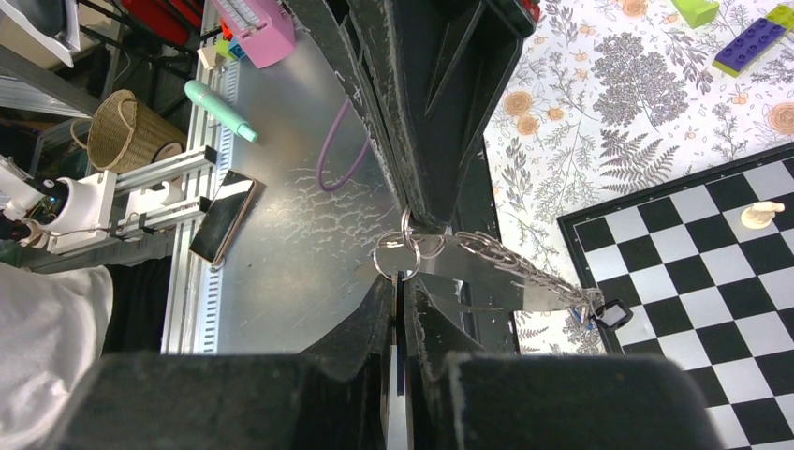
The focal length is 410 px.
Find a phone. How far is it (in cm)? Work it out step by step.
Pixel: (219, 225)
Edges: (202, 258), (244, 175)
Size in pixels = sqrt((244 - 202)^2 + (258 - 175)^2) = 93 px
True size ≈ 16.1 cm
Distance from the camera = focal length * true size / size in pixels = 410 * 16.1 / 93 = 71.0 cm
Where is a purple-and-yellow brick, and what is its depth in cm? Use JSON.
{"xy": [770, 27], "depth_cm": 46.6}
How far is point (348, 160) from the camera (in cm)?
65.8
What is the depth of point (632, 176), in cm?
49.0
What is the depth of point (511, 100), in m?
0.582
